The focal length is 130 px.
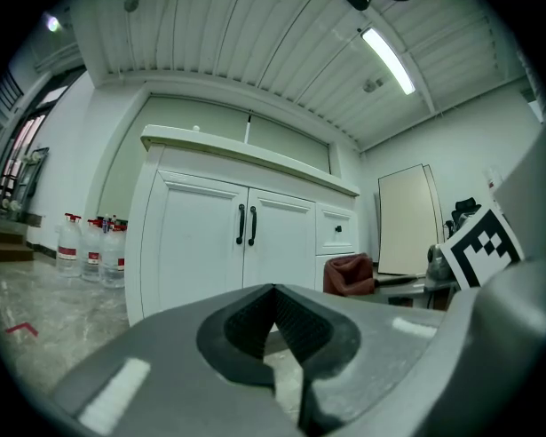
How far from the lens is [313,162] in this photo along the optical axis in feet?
7.565

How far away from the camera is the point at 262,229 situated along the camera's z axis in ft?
1.442

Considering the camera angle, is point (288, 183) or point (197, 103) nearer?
point (288, 183)

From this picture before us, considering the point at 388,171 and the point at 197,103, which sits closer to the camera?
the point at 197,103

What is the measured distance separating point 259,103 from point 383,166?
8.753 feet

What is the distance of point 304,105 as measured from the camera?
1954mm

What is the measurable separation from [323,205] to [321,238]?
147mm

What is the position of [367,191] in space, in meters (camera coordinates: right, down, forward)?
(2.024, -0.579, 2.520)

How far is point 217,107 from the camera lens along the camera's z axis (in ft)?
5.411

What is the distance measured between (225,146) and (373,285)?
1.581 feet

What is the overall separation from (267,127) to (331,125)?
54.84 inches

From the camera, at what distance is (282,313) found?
0.093 m

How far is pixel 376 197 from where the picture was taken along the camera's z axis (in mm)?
2309

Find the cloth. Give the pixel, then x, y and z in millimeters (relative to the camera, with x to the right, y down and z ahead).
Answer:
(351,273), at (102, 72, 155)

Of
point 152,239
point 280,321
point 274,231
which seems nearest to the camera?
point 280,321

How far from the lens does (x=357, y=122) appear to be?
2100 millimetres

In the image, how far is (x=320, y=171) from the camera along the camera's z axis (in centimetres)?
56.3

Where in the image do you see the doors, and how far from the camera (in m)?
(221,247), 0.373 m

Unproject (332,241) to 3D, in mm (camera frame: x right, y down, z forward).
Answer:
(272, 104, 580)
